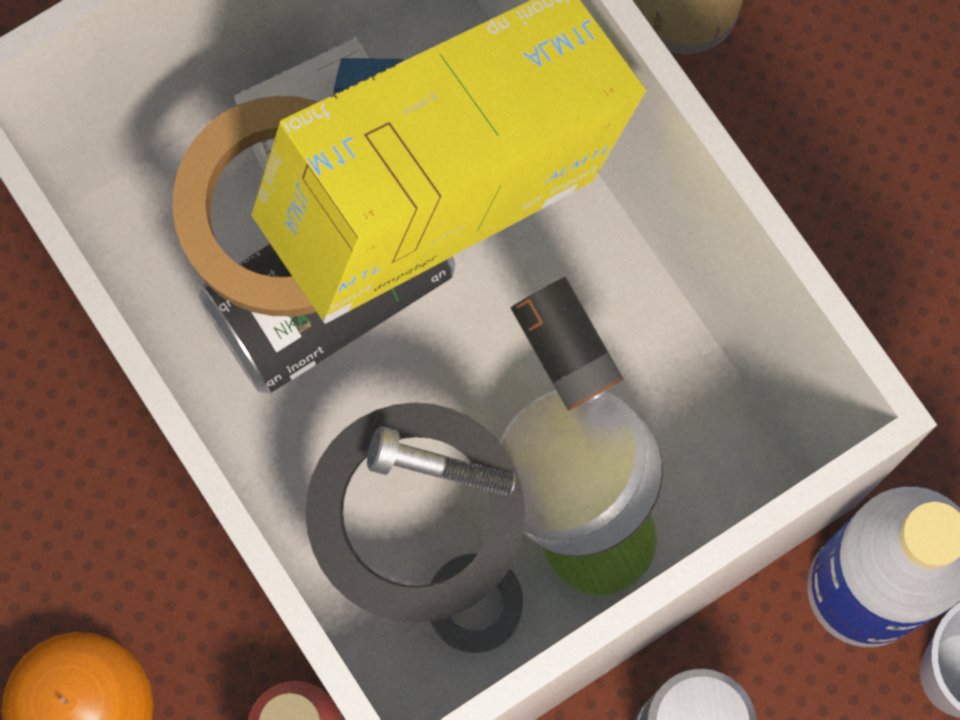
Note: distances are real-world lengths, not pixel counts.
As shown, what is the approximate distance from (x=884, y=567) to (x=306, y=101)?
0.366 meters

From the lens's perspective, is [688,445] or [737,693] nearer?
[737,693]

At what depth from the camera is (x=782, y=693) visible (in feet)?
4.035

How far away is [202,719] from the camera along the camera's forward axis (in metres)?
1.225

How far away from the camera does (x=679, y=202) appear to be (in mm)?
1171

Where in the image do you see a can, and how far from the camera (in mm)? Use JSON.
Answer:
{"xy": [583, 472], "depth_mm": 1155}

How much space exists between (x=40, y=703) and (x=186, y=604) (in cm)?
11.3

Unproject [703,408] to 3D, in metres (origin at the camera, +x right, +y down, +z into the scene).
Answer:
(0.125, 0.027, 1.264)

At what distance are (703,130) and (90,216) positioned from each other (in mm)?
394

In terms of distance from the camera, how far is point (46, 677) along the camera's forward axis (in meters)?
1.160

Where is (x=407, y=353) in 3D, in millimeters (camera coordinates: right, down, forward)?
(-41, -4, 1270)

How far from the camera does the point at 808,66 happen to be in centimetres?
131.4

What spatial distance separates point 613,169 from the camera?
125.8 cm

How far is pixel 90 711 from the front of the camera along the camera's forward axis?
1156mm

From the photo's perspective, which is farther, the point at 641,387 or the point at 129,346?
the point at 641,387

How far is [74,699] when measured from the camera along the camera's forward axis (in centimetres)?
115.5

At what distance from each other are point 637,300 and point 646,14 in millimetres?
165

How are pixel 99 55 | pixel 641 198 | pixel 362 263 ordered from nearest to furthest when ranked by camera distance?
pixel 362 263
pixel 99 55
pixel 641 198
